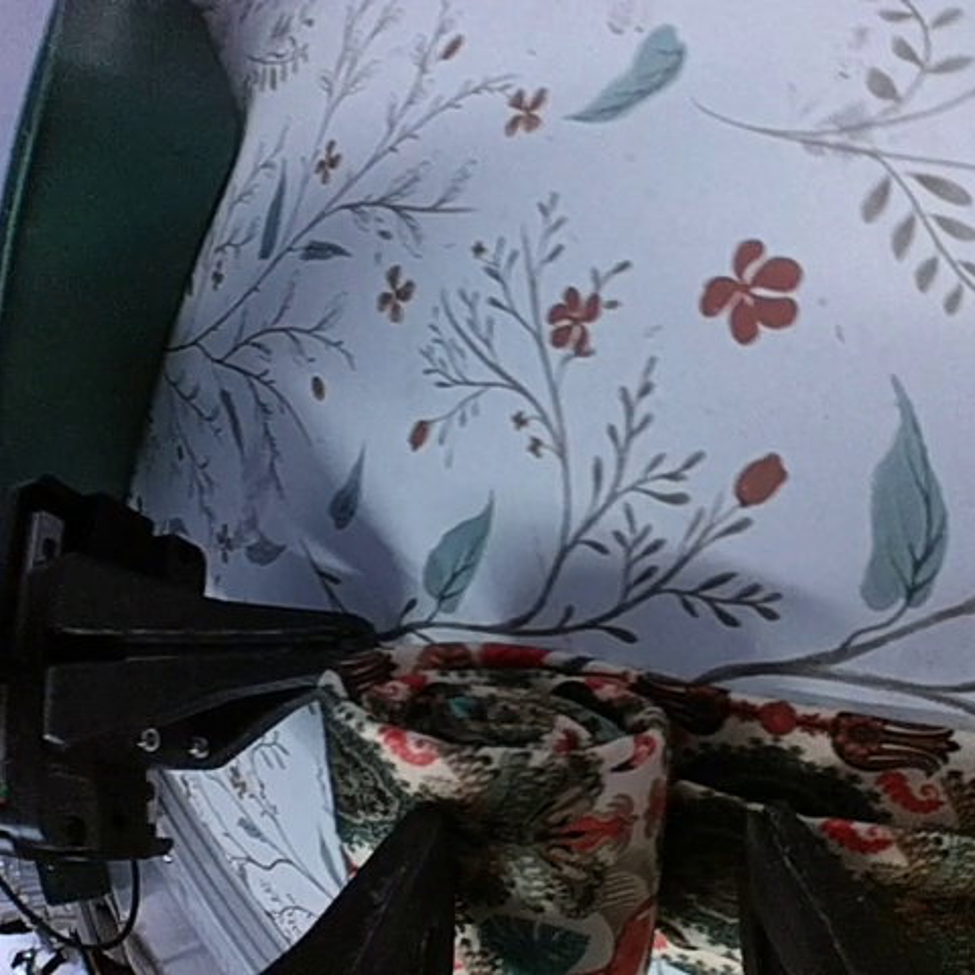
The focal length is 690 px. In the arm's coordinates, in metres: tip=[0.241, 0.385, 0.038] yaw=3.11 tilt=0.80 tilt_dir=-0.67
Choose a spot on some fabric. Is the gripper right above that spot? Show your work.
Fabric: at (596, 783)
Where the gripper would land: (597, 837)
Error right in the picture ≈ 0.003 m
Error up in the picture ≈ 0.011 m
Picture right, in the arm's axes = (cos(yaw), sin(yaw)) = (cos(3.11), sin(3.11)) = (-1.000, 0.032)
Picture up, in the arm's axes = (-sin(yaw), cos(yaw)) = (-0.032, -1.000)
Move = error right · picture right + error up · picture up = 0.003 · (-1.000, 0.032) + 0.011 · (-0.032, -1.000) = (-0.003, -0.011) m
New position = tip + move = (0.241, 0.385) + (-0.003, -0.011) = (0.238, 0.374) m
Distance to move = √((-0.003)² + (-0.011)²) = 0.011 m
Lined up (within 0.02 m)? 0.011 < 0.02, so yes
